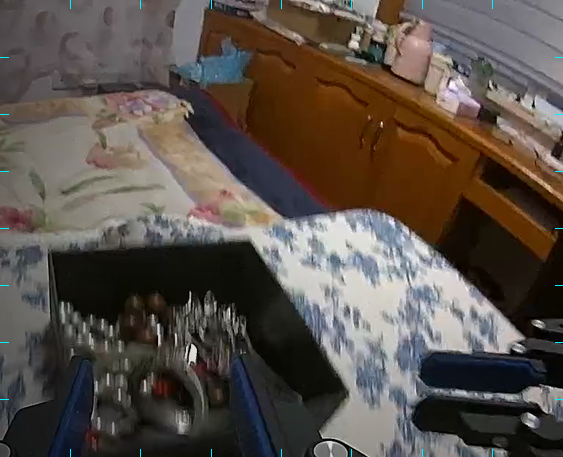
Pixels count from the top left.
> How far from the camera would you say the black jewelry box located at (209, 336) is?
26 cm.
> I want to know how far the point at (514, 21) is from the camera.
150 cm.
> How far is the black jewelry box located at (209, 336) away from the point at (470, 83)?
167 cm.
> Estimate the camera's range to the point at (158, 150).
112 cm.
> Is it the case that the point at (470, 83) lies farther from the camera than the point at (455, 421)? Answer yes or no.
Yes.
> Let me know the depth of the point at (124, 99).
132 cm.
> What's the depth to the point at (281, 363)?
26 cm.
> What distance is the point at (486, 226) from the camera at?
152 cm.
